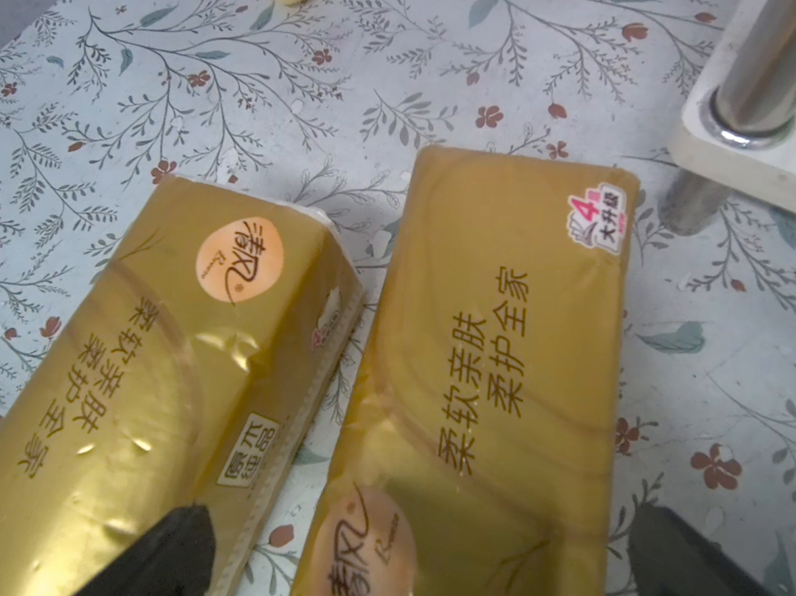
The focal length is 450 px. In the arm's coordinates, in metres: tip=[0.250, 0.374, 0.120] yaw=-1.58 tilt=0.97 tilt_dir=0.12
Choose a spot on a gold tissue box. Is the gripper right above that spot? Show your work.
Gold tissue box: at (166, 405)
Going straight down, the gripper lands at: (441, 537)
Gap right in the picture: about -0.087 m
Gap up in the picture: about 0.035 m
Picture right, in the arm's axes = (cos(yaw), sin(yaw)) = (cos(-1.58), sin(-1.58)) = (-0.009, -1.000)
Picture up, in the arm's axes = (-sin(yaw), cos(yaw)) = (1.000, -0.009)
Move = gap right * picture right + gap up * picture up = -0.087 * (-0.009, -1.000) + 0.035 * (1.000, -0.009) = (0.036, 0.087) m
Target = tip + move = (0.250, 0.374) + (0.036, 0.087) = (0.286, 0.461) m
Length of the move = sqrt(0.036^2 + 0.087^2) = 0.094 m
Lined up (within 0.02 m)? 0.094 >= 0.02, so no
